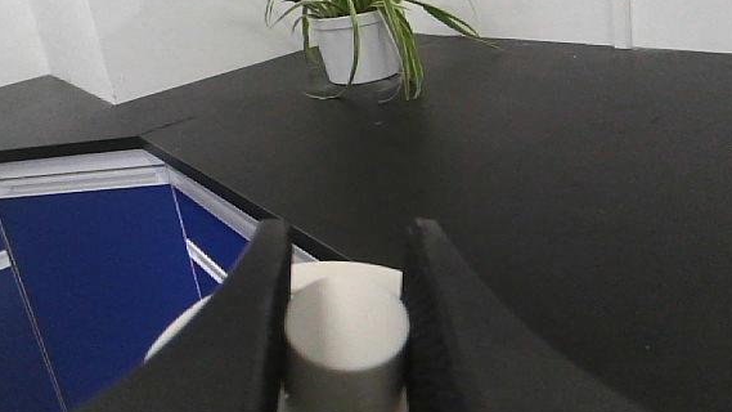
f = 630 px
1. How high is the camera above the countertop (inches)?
It's 11.7 inches up.
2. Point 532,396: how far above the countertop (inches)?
It's 9.6 inches up.
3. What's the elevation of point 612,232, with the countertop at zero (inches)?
Its height is 0.0 inches.
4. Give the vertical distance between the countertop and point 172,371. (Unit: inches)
Its height is 9.8 inches.
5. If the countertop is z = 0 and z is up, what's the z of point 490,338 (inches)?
Its height is 9.6 inches.
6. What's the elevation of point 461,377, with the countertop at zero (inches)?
It's 9.6 inches up.
